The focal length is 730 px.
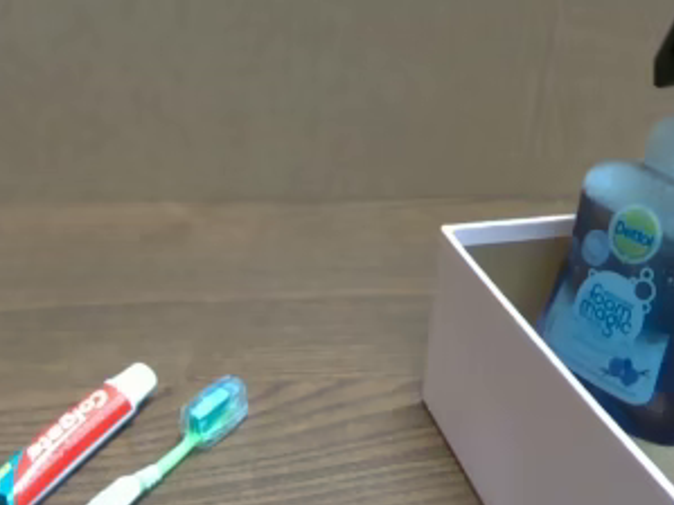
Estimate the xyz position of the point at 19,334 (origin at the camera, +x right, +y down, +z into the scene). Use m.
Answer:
(-0.188, 0.049, 0.437)

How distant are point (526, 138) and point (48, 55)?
38.1cm

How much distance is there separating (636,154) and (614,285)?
392mm

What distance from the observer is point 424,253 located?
1.783ft

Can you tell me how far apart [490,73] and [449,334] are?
312 mm

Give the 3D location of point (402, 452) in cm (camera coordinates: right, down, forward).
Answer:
(3.2, 9.8, 35.4)

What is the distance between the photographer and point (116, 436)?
0.359 meters

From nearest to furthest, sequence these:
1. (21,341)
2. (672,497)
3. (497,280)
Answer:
1. (672,497)
2. (497,280)
3. (21,341)

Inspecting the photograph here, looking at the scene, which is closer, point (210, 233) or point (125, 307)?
point (125, 307)

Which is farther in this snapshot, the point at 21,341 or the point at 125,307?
the point at 125,307

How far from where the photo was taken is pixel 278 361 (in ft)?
1.368

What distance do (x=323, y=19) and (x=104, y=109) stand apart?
0.598ft

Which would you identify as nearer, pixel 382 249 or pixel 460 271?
pixel 460 271

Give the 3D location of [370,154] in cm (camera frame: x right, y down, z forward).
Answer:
(2.9, -8.1, 60.9)

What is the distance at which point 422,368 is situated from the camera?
416 mm

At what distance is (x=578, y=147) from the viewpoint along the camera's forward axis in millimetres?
622

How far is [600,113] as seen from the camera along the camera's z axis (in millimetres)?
609

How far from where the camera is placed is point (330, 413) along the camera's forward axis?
37.9 cm

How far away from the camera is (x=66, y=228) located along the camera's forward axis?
0.563 m

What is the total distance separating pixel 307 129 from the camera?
1.954 ft

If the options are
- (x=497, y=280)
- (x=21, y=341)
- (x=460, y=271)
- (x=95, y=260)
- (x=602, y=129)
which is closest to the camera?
(x=460, y=271)

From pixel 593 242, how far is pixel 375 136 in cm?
33.5

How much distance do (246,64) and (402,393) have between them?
298 mm
